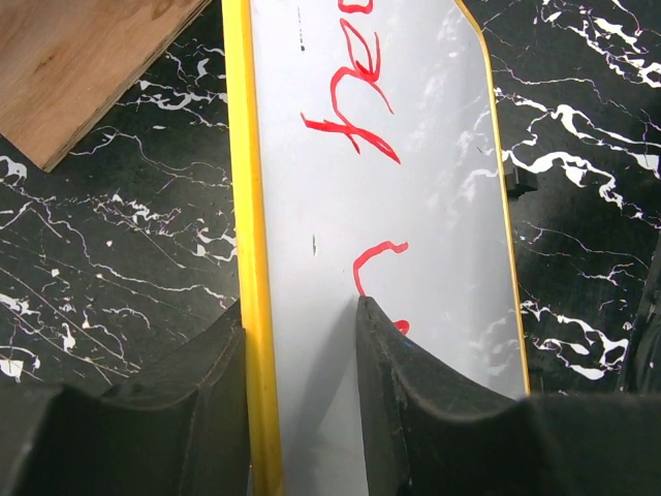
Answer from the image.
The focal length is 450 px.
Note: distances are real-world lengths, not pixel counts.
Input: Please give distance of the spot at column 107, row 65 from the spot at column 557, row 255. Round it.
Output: 0.39 m
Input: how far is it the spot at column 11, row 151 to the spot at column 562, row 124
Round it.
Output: 0.45 m
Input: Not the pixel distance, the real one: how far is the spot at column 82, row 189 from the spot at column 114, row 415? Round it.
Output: 0.36 m
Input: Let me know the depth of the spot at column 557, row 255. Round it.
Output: 0.36 m
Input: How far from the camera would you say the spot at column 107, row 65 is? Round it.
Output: 0.35 m
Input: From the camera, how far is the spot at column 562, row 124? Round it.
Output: 0.37 m
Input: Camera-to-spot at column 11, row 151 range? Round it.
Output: 0.35 m
